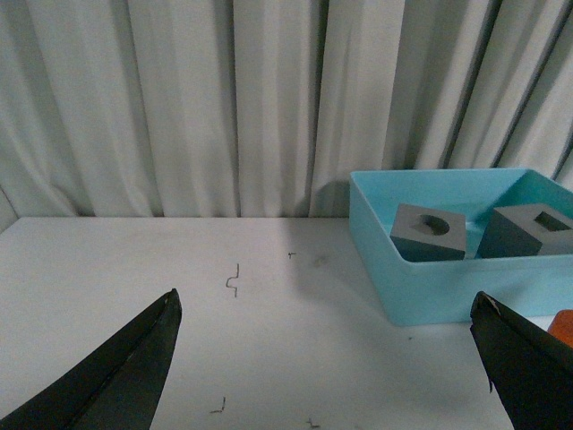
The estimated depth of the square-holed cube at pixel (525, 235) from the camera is 0.46m.
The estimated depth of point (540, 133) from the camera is 0.57m.
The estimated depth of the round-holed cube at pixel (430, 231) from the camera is 0.48m.
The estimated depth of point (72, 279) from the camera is 0.50m.
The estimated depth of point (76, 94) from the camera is 0.50m.
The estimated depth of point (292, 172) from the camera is 0.59m.
